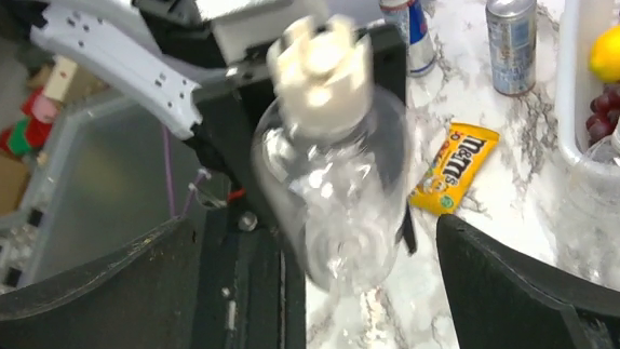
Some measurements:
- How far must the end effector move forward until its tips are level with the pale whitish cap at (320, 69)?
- Roughly 28 millimeters.
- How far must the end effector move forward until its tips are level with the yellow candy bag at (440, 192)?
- Roughly 217 millimeters.
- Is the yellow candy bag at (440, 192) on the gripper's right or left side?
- Right.
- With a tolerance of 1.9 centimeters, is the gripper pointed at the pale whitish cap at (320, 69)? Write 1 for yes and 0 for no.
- 0
